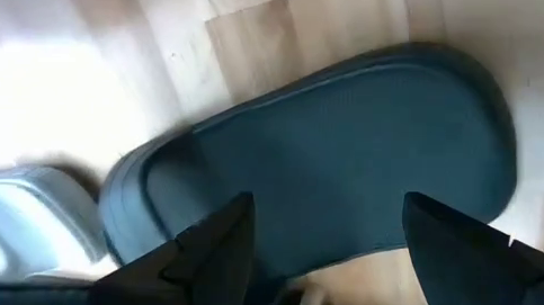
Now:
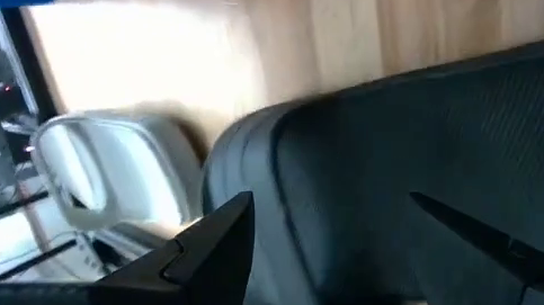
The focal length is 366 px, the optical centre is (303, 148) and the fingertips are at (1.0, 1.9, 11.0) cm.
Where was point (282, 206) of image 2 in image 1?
[161, 232]
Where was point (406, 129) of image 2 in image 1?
[252, 149]
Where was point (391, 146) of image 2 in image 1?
[245, 163]
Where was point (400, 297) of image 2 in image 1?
[285, 277]
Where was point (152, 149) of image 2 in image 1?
[42, 200]
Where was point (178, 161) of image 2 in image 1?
[73, 207]
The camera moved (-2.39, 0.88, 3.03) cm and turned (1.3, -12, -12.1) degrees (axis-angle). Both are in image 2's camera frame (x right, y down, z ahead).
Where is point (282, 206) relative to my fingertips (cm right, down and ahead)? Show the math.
In image 1: (161, 232)
Lens distortion: small
With the camera's turn undone = (161, 232) rotated by (-1.3, 12, 12.1) degrees = (229, 213)
Disparity in x = 229 - 282 = -53 px
Pixels from centre = 229 - 303 = -74 px
Depth = (focal length * move right - pixels from centre * move ahead) / disparity = (366 * (-2.39) - (-74) * 3.03) / (-53) = (-874.74 - (-224.22)) / (-53) = -650.52 / (-53) = 12.3 cm
Right of the camera = (x - centre x) * depth / focal length = (282 - 303) * 12.3 / 366 = -0.7 cm
Down from the camera = (y - centre y) * depth / focal length = (206 - 148) * 12.3 / 366 = 1.9 cm
From the fingertips = (right, down, depth) - fingertips = (-0.7, 1.9, 12.3) - (1.0, 1.9, 11.0) = (-1.7, 0.0, 1.3) cm
Between the fingers? maybe
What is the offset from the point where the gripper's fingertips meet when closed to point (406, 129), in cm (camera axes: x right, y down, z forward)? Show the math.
In image 1: (252, 149)
Lens distortion: small
With the camera's turn undone = (252, 149) rotated by (-1.3, 12, 12.1) degrees = (329, 155)
Disparity in x = 329 - 406 = -77 px
Pixels from centre = 329 - 303 = 26 px
Depth = (focal length * move right - pixels from centre * move ahead) / disparity = (366 * (-2.39) - 26 * 3.03) / (-77) = (-874.74 - 78.78) / (-77) = -953.52 / (-77) = 12.4 cm
Right of the camera = (x - centre x) * depth / focal length = (406 - 303) * 12.4 / 366 = 3.5 cm
Down from the camera = (y - centre y) * depth / focal length = (129 - 148) * 12.4 / 366 = -0.6 cm
From the fingertips = (right, down, depth) - fingertips = (3.5, -0.6, 12.4) - (1.0, 1.9, 11.0) = (2.5, -2.5, 1.4) cm
Between the fingers? no
